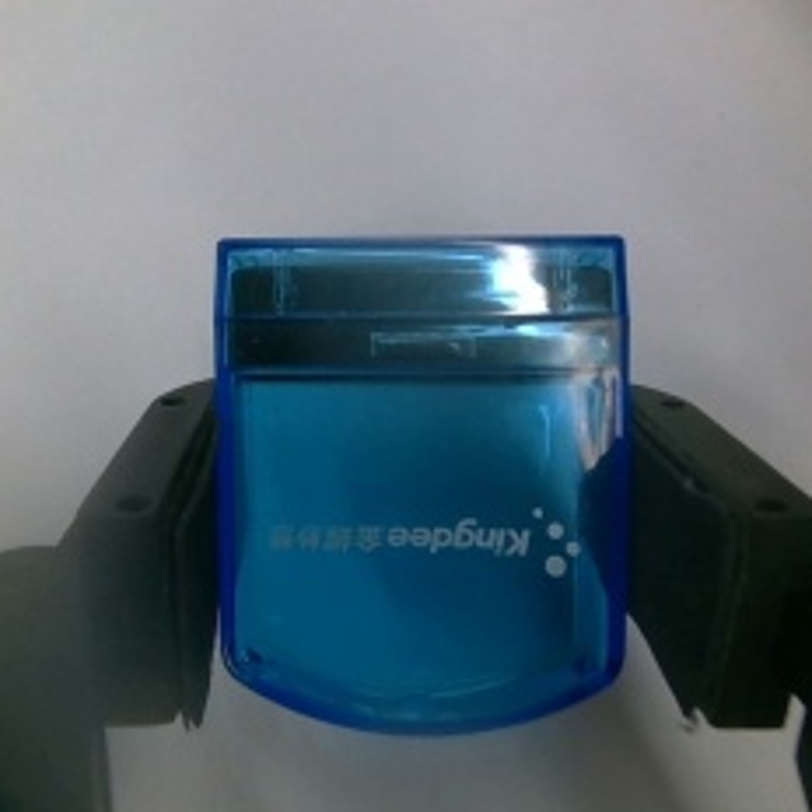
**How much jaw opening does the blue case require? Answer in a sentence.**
It measures about 4.4 centimetres.

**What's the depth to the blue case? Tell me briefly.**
Close to 8.4 centimetres.

